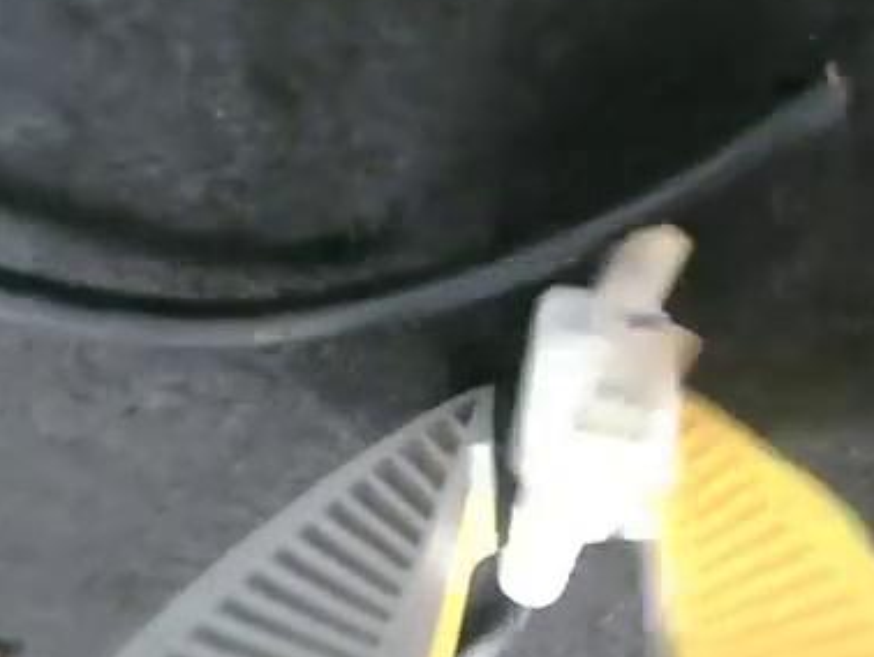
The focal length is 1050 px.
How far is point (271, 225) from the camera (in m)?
0.101
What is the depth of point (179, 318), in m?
0.105
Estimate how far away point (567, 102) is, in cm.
9.7
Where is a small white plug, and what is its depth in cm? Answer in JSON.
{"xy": [602, 368], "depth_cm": 10.5}
